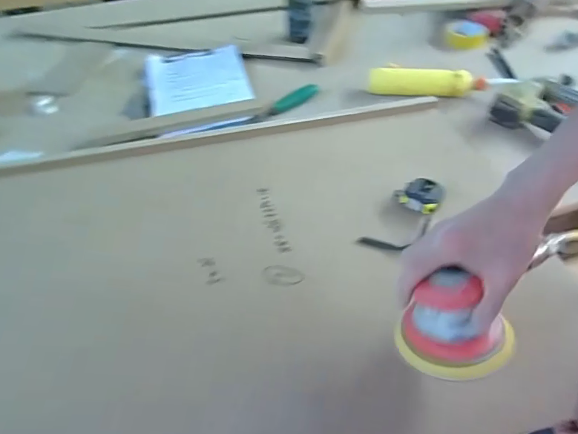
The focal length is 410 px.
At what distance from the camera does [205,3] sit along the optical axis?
47.55 inches

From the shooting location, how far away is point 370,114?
0.79 metres

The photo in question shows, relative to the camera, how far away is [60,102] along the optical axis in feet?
3.07

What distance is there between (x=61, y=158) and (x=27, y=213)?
4.32 inches

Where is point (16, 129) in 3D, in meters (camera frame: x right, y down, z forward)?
(-0.566, -0.182, 0.874)

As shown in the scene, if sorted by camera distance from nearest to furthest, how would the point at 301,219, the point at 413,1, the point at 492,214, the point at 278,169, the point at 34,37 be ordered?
the point at 492,214 → the point at 301,219 → the point at 278,169 → the point at 413,1 → the point at 34,37

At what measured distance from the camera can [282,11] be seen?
122.6 cm

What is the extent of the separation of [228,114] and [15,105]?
497mm

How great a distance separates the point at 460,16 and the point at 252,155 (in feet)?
2.38

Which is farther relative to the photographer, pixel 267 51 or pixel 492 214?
pixel 267 51

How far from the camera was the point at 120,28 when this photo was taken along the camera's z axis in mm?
1172

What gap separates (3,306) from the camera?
67.5 centimetres

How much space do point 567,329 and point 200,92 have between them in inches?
31.25

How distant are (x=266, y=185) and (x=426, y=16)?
0.77 metres

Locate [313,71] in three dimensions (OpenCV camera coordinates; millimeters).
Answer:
(61, -352, 992)

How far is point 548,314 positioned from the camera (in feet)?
1.76

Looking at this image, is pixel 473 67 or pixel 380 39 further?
pixel 380 39

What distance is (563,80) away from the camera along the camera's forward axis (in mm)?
870

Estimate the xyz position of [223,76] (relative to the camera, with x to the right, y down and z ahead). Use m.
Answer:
(-0.148, -0.321, 0.948)

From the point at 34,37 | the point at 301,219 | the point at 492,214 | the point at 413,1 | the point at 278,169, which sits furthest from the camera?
the point at 34,37

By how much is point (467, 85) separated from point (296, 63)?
15.56 inches

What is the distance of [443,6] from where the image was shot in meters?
1.03

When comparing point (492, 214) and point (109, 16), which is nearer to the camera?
point (492, 214)
